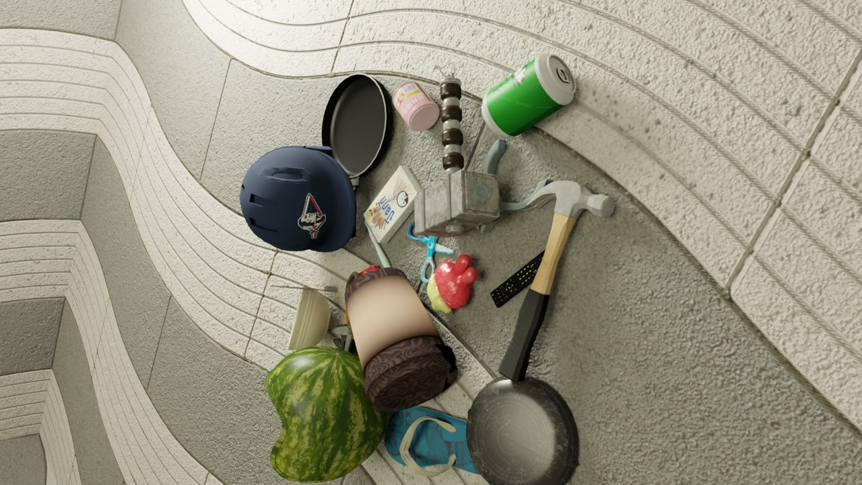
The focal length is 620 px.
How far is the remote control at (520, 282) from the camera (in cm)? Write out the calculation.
Edges: (490, 295), (544, 252)
Physical span across the line of sight ~ 11.6 cm
Span in pixels = sqrt((544 - 490)**2 + (295 - 252)**2) = 69 px
Depth = focal length * physical span / span in pixels = 620 * 11.6 / 69 = 104.2 cm
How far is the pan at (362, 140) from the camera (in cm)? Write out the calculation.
Edges: (354, 74), (354, 191)
Physical span across the line of sight ~ 25.3 cm
Span in pixels = 191 - 74 = 117 px
Depth = focal length * physical span / span in pixels = 620 * 25.3 / 117 = 134.1 cm
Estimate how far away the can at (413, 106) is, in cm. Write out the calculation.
Edges: (397, 88), (433, 126)
Physical span across the line of sight ~ 10.0 cm
Span in pixels = sqrt((433 - 397)**2 + (126 - 88)**2) = 52 px
Depth = focal length * physical span / span in pixels = 620 * 10.0 / 52 = 119.2 cm
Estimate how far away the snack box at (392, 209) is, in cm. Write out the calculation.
Edges: (414, 176), (372, 233)
Physical span across the line of sight ~ 14.5 cm
Span in pixels = sqrt((414 - 372)**2 + (233 - 176)**2) = 71 px
Depth = focal length * physical span / span in pixels = 620 * 14.5 / 71 = 126.6 cm
